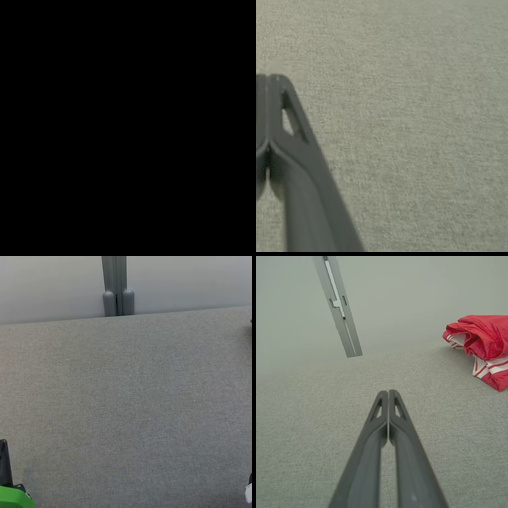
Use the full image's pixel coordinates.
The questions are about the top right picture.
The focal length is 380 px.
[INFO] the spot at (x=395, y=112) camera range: 26.9 cm
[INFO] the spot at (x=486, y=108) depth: 29.9 cm
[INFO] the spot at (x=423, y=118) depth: 27.3 cm
